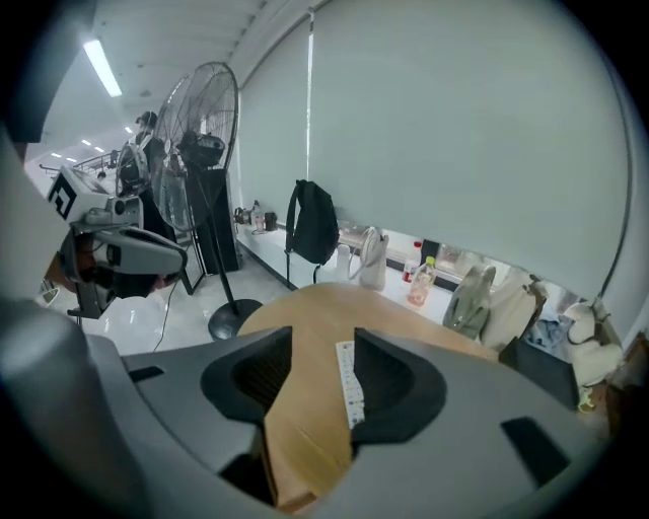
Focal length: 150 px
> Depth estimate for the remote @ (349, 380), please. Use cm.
Its depth is about 26.5 cm.
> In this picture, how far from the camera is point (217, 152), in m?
Approximately 0.559 m.
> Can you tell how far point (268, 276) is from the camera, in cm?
I'd say 151.3 cm.
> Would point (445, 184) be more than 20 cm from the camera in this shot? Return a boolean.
true
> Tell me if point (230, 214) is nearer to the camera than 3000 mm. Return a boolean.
true
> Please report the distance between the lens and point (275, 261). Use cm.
Roughly 134.4 cm from the viewpoint.
